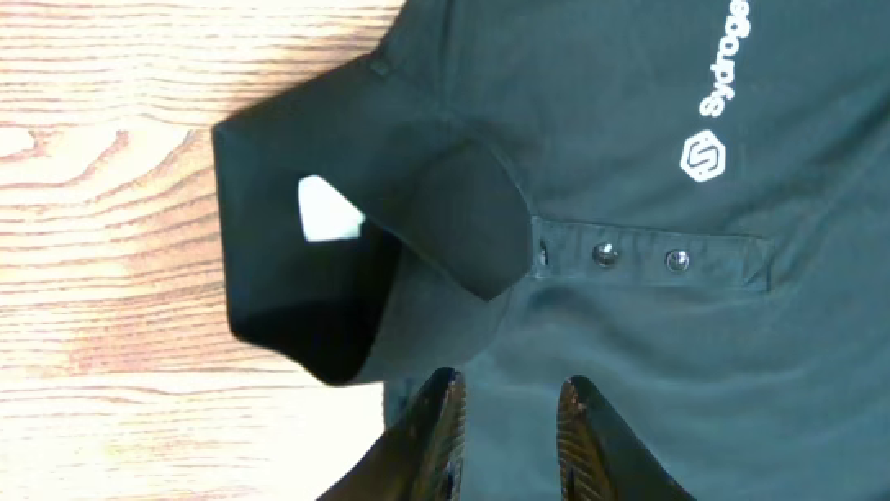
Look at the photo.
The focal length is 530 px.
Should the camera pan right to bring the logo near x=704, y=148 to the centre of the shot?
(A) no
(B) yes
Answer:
B
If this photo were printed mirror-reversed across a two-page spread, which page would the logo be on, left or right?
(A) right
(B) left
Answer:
B
